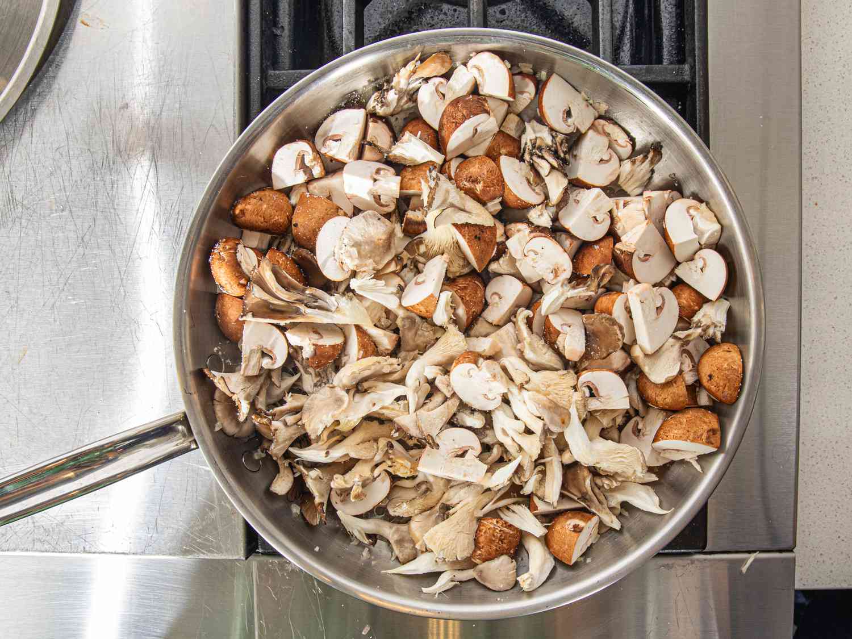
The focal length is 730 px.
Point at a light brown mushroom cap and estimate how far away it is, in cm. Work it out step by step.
Pixel: (722, 371)
Endpoints: (719, 344), (724, 403)
Apparent span = √((724 - 719)² + (403 - 344)²) = 59 px
Actual span ≈ 3.2 cm
Distance from the camera = focal length × actual span / apparent span = 730 × 3.2 / 59 = 39.6 cm
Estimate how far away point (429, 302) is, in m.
0.401
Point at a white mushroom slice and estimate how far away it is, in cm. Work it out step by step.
Pixel: (652, 315)
Endpoints: (650, 284), (654, 351)
Apparent span = √((654 - 650)² + (351 - 284)²) = 67 px
Actual span ≈ 3.6 cm
Distance from the camera = focal length × actual span / apparent span = 730 × 3.6 / 67 = 39.2 cm
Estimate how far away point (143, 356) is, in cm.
46.9
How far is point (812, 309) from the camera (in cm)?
49.6
